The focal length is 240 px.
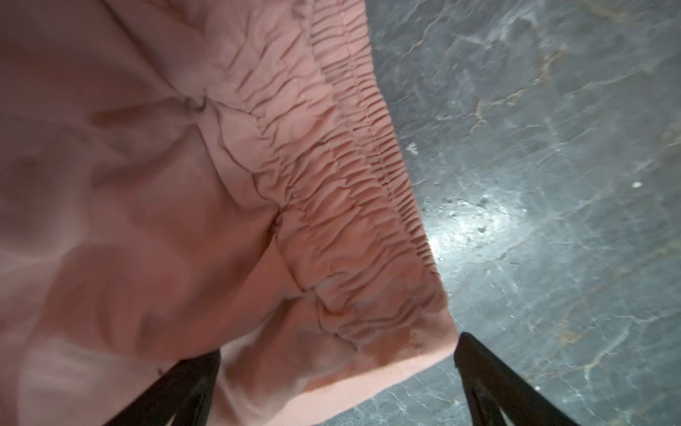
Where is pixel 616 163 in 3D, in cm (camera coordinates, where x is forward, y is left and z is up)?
(11.6, -13.5, 2.2)

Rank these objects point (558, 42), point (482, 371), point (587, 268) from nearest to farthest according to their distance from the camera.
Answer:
point (482, 371)
point (558, 42)
point (587, 268)

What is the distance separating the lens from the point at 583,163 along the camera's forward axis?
117 mm

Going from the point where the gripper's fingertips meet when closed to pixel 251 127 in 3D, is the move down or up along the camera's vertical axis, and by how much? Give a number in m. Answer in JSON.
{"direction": "up", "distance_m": 0.079}

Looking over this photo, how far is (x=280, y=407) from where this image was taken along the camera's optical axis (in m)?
0.085

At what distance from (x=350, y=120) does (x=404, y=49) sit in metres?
0.040

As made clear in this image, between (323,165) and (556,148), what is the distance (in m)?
0.115

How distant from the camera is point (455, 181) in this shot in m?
0.121

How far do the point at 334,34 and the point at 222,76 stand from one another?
4.6cm

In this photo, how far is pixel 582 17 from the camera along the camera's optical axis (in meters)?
0.101

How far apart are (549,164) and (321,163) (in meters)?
0.114

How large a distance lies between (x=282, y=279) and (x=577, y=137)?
0.147 metres

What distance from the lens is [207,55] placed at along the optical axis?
8.0 cm

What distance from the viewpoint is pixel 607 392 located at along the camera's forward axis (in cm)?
15.4

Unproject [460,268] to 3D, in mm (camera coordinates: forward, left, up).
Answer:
(133, -68, -30)

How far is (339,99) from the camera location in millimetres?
98

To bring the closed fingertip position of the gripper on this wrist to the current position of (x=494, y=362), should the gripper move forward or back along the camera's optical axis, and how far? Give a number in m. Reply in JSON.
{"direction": "back", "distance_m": 0.018}

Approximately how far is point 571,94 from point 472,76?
4.6 cm

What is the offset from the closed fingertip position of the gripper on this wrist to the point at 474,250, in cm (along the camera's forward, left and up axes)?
(3.6, -7.5, 3.1)

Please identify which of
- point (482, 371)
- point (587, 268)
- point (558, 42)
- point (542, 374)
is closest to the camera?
point (482, 371)

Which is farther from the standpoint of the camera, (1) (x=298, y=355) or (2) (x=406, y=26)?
(2) (x=406, y=26)

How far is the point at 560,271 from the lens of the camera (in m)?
0.132

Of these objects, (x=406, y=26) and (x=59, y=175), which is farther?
(x=406, y=26)

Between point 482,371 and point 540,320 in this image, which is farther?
point 540,320

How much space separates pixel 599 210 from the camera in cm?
12.3

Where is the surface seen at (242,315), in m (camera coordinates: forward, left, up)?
(0.079, 0.032, -0.032)

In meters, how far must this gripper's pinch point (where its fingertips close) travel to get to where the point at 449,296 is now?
0.079
